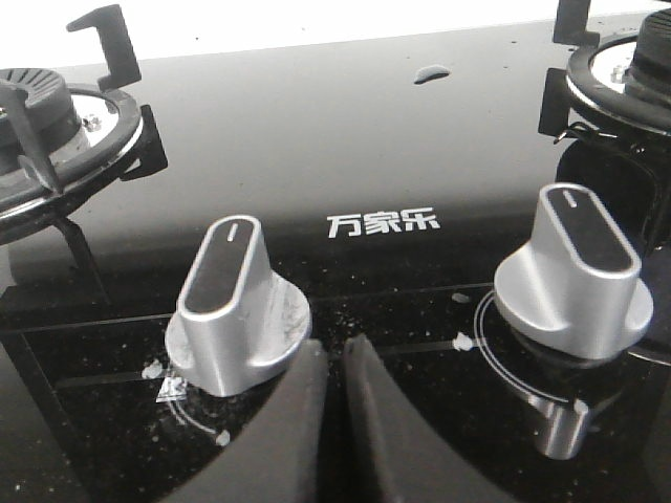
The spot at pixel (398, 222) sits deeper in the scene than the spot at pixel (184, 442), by 7.9 centimetres.
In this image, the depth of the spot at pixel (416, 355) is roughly 16.7 centimetres.
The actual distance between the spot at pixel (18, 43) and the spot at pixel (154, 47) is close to 13.5 centimetres.
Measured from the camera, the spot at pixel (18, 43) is 52.1 centimetres away.
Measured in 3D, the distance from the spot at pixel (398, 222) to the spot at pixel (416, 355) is 7.6 centimetres.
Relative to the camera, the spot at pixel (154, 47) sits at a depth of 52.6 centimetres.
